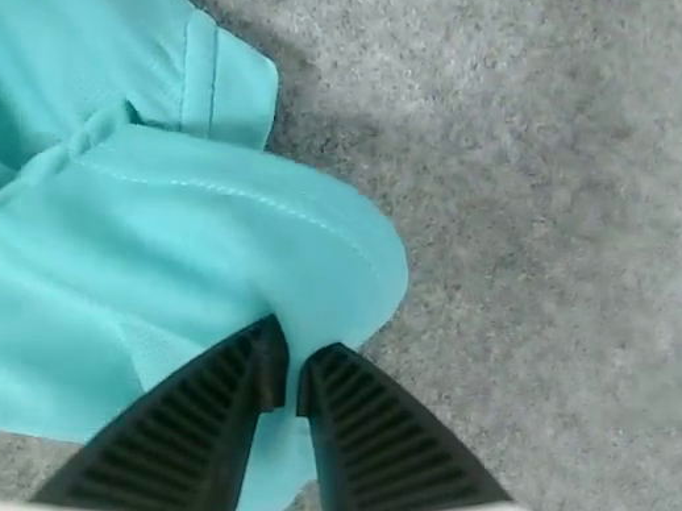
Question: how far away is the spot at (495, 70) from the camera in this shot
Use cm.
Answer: The camera sees the spot at (495, 70) at a depth of 20.5 cm.

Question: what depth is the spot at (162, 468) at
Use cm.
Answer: The distance from the camera to the spot at (162, 468) is 8.7 cm.

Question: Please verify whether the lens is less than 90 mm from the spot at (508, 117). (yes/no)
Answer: no

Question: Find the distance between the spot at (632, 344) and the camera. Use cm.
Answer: The distance from the camera to the spot at (632, 344) is 24.5 cm.

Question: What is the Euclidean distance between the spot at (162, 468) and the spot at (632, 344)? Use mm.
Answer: The 3D distance between the spot at (162, 468) and the spot at (632, 344) comes to 214 mm.

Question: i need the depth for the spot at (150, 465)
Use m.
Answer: The camera sees the spot at (150, 465) at a depth of 0.087 m.

